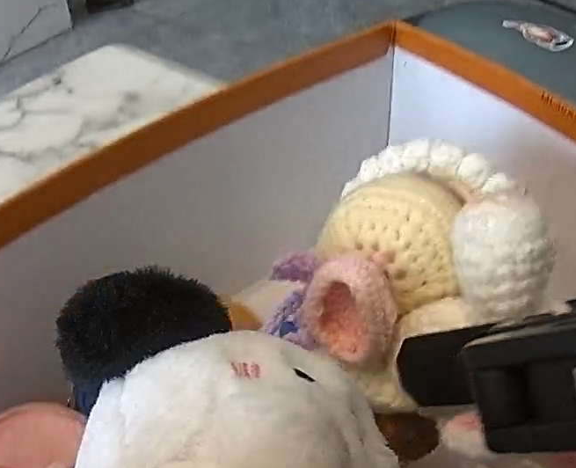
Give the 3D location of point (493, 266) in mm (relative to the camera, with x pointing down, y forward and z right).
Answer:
(6, 153, 49)

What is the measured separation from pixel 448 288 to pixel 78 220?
133 millimetres

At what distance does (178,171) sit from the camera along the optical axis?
25.2 cm

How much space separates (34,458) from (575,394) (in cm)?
18.7

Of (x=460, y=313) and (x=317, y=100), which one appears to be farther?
(x=317, y=100)

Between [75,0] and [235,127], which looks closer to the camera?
[235,127]

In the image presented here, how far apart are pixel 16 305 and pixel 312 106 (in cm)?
15.0

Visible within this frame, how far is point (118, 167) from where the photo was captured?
23.1 centimetres

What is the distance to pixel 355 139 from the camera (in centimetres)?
32.2

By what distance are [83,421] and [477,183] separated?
0.507ft

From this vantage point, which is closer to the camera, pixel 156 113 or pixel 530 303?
pixel 530 303

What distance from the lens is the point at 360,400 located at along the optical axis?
0.12 m

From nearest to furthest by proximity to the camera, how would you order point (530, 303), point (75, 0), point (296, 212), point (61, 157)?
point (530, 303) < point (296, 212) < point (61, 157) < point (75, 0)

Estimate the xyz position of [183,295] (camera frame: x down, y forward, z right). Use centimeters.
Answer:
(1.2, 13.2, -2.1)

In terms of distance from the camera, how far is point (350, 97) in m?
0.30

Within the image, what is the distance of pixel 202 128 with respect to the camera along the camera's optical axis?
9.85 inches

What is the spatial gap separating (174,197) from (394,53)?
0.430 ft

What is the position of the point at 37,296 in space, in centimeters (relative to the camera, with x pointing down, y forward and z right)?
(2.1, 22.9, -9.2)

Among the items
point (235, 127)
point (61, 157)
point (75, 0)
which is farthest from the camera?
point (75, 0)

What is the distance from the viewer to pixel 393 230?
0.563 ft

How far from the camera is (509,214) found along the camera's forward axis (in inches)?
6.08

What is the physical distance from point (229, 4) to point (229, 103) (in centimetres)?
151.6

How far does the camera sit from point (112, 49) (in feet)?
1.82
